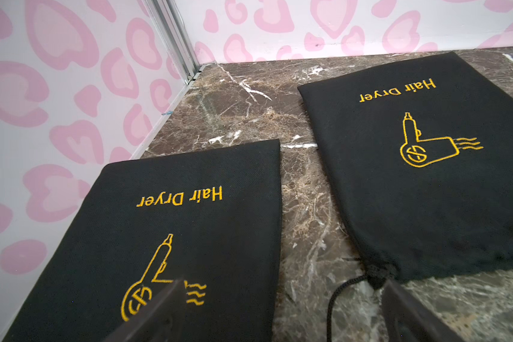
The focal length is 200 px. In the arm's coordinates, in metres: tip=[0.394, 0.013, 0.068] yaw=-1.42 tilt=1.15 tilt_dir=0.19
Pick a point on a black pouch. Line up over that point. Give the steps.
Black pouch: pixel (451, 172)
Going straight down, the gripper lands at: (290, 309)
Offset right in the picture: about 0.146 m
Offset up in the picture: about 0.092 m
Picture right, in the arm's axes = (cos(yaw), sin(yaw)) = (cos(-1.42), sin(-1.42)) = (0.150, -0.989)
Picture up, in the arm's axes = (-sin(yaw), cos(yaw)) = (0.989, 0.150)
Move = offset right * picture right + offset up * picture up = 0.146 * (0.150, -0.989) + 0.092 * (0.989, 0.150) = (0.113, -0.131) m
Goal = tip + move = (0.394, 0.013) + (0.113, -0.131) = (0.507, -0.118) m
Length of the move = sqrt(0.113^2 + (-0.131)^2) = 0.173 m
Lined up to begin with (within 0.02 m)? 0.173 >= 0.02, so no
